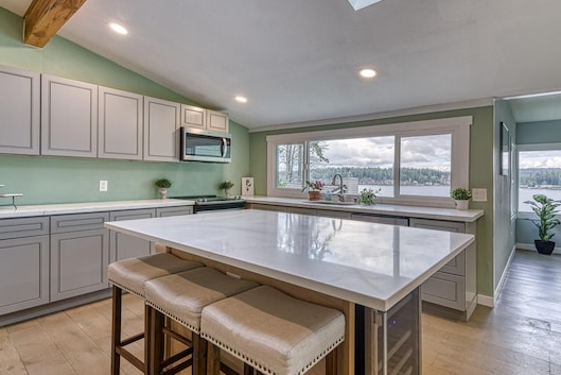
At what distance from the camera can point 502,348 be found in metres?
2.07

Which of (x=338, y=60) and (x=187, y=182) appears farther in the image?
(x=187, y=182)

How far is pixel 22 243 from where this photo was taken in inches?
103

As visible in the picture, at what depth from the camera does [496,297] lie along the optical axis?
2898 mm

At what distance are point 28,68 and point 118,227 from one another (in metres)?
2.34

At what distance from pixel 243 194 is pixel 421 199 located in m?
2.79

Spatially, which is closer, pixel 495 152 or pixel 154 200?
pixel 495 152

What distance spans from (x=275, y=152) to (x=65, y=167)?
2661mm

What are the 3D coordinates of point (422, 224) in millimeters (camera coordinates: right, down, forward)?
(1329, 342, 2679)

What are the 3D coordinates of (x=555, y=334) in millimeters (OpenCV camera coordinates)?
(2169, 1152, 2222)

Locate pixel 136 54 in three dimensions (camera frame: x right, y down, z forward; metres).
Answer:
(-1.54, -1.44, 3.27)

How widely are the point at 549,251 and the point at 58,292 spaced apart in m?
6.42

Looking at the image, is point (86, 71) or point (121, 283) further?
point (86, 71)

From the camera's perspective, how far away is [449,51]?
2.18 metres

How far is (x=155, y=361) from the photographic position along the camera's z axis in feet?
5.11

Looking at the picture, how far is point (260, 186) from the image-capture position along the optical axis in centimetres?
498

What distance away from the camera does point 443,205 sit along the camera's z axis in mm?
3099

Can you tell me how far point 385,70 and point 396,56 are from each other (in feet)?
0.73

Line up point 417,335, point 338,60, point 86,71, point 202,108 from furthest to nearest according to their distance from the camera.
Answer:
point 202,108 > point 86,71 > point 338,60 > point 417,335

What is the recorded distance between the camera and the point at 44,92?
9.34 feet

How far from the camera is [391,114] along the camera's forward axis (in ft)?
11.1

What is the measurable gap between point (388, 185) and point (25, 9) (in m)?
4.07

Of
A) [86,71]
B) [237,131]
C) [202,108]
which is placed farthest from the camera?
[237,131]
